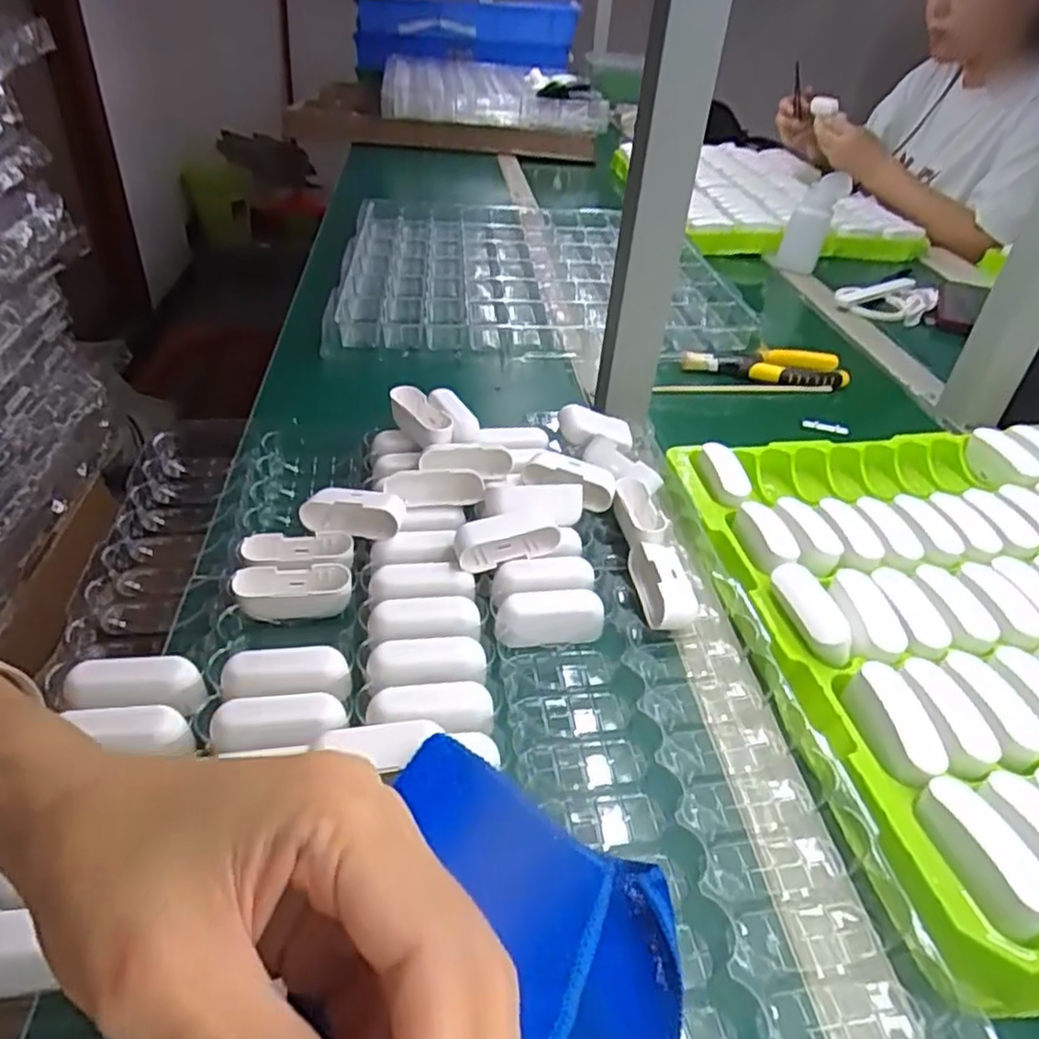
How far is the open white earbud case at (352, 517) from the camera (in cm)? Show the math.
Edge pixels: (300, 506), (403, 520)
True span ≈ 6.6 cm
Apparent span = √((403 − 300)² + (520 − 506)²) = 104 px
Focal length ≈ 720 px
Depth = focal length × true span ÷ apparent span = 720 × 6.6 ÷ 104 = 45.7 cm
